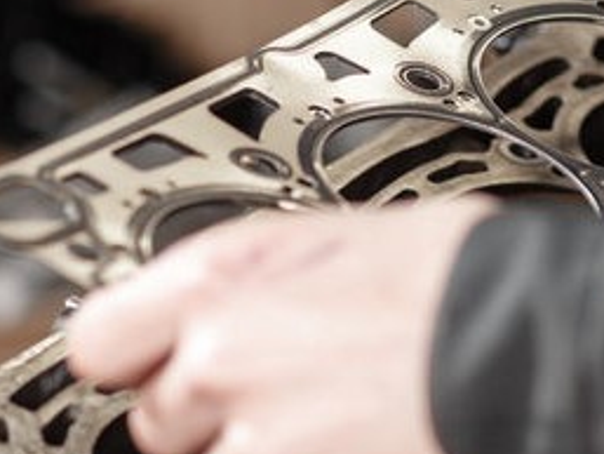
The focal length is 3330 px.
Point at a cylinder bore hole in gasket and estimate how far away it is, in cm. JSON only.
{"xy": [433, 161], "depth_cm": 99.7}
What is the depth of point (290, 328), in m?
0.815
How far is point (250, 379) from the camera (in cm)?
81.8
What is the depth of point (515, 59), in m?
1.046
